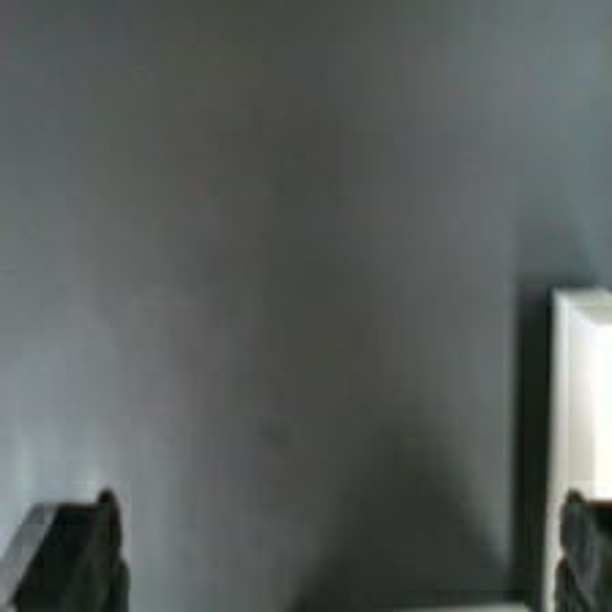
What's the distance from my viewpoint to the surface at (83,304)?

The surface at (83,304) sits about 18.1 cm away.

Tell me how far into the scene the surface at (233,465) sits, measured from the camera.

The camera is 19.4 cm from the surface at (233,465).

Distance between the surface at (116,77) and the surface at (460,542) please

That's roughly 18.8 cm.

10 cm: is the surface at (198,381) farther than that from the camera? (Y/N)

Y

